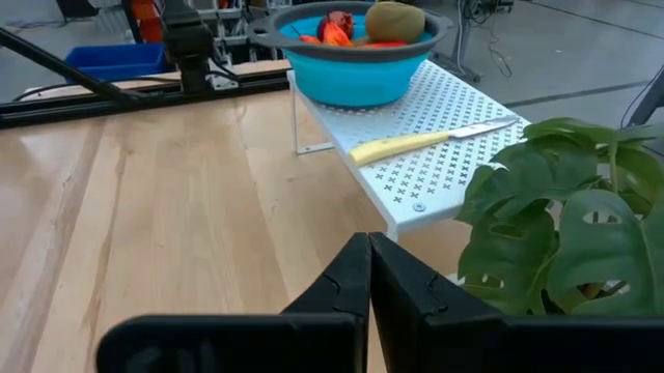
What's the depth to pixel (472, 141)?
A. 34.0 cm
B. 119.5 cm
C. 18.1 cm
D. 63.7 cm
A
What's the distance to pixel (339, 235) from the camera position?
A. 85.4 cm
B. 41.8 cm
B
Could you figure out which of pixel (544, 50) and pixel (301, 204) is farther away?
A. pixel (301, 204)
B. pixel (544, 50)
B
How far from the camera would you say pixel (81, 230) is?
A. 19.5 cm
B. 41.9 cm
B
